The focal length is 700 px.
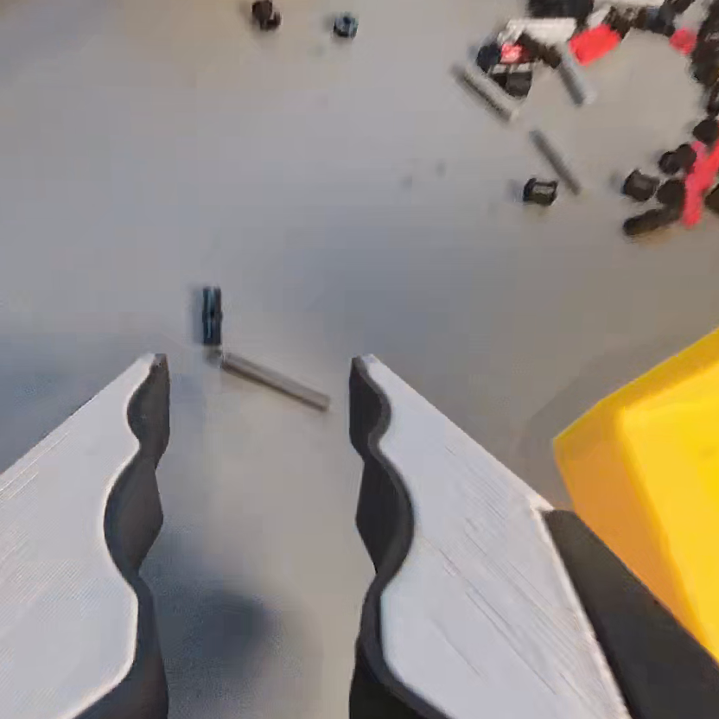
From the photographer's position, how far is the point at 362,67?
0.234 meters

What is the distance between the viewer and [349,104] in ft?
0.747

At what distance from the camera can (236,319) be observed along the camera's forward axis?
0.190 metres

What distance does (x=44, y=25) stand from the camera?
0.216m
